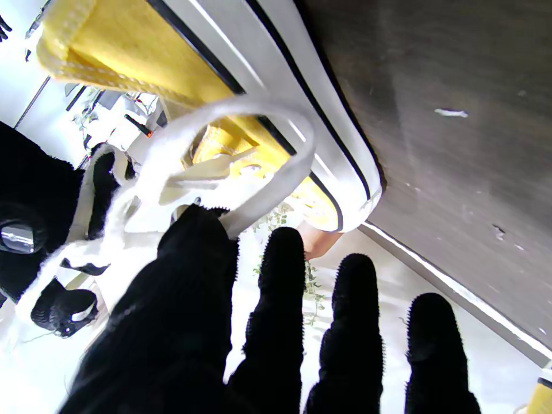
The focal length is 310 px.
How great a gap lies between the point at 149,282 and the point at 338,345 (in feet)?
0.214

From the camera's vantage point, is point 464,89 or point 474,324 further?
point 474,324

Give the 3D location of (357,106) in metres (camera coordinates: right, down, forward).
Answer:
(0.034, -0.042, 0.136)

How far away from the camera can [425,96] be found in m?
0.093

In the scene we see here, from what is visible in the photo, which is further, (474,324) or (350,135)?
(474,324)

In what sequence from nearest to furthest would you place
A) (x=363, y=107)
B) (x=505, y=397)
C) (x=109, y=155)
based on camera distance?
(x=363, y=107) < (x=109, y=155) < (x=505, y=397)

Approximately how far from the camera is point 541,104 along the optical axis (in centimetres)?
6.5

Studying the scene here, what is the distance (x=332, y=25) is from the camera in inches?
3.86

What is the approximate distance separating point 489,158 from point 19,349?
111.9 cm

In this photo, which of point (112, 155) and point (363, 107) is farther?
point (112, 155)

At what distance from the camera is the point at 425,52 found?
0.078 metres

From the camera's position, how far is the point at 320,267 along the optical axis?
0.547 m

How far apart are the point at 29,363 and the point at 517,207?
1062mm

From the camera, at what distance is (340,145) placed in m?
0.146

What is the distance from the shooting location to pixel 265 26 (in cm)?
9.6

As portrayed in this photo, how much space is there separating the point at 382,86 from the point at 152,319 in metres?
0.098

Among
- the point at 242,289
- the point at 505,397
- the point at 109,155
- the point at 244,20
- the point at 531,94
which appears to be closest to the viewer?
the point at 531,94

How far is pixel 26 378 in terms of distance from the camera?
75.2 centimetres

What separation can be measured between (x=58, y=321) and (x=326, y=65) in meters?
0.179

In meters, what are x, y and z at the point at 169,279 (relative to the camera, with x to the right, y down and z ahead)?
(-0.024, 0.016, 0.068)

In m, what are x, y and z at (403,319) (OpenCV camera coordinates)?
(0.184, 0.163, 0.453)

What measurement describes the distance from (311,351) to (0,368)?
2.989 feet

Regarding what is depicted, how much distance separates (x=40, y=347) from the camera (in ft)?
2.532
